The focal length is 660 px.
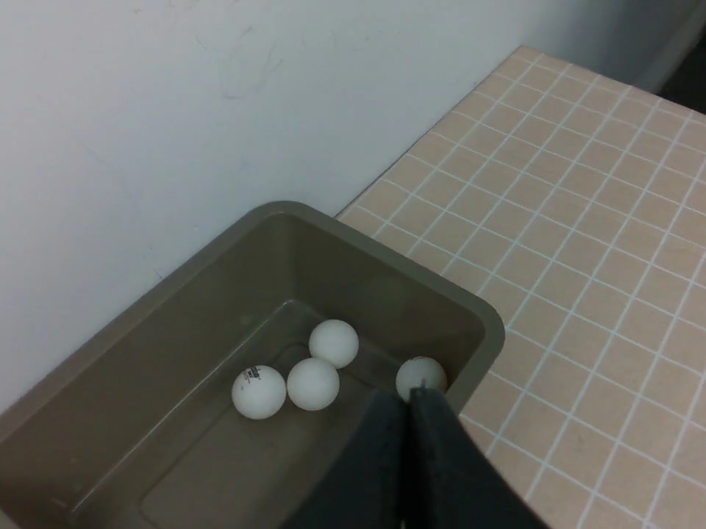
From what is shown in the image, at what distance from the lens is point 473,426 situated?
50.9 centimetres

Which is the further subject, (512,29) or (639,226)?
(512,29)

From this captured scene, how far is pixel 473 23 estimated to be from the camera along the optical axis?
67.4 cm

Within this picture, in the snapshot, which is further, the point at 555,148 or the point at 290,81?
the point at 555,148

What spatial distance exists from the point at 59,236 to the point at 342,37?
25.4 centimetres

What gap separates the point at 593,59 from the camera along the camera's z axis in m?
1.112

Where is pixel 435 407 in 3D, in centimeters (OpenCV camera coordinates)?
(1.3, 2.3, 10.6)

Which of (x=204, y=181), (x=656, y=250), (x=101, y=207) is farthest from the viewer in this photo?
(x=656, y=250)

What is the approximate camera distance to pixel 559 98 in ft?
2.685

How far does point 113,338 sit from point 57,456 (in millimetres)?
82

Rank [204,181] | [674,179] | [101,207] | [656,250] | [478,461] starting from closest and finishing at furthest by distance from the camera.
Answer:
[478,461], [101,207], [204,181], [656,250], [674,179]

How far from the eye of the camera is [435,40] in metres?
0.628

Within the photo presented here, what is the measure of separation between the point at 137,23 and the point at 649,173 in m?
0.564

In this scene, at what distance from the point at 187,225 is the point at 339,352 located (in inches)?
5.91

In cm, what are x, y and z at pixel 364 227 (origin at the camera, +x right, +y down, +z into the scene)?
(1.1, -3.6, 64.8)

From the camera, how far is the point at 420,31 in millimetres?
599

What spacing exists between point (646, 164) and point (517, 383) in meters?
0.343

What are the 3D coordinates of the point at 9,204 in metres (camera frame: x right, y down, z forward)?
(-0.181, -0.032, 0.366)

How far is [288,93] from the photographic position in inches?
19.58

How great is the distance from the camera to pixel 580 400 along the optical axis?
0.524m

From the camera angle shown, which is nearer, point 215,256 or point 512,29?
point 215,256

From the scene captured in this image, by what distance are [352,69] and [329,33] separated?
49mm

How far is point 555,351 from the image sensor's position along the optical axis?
55.7 cm
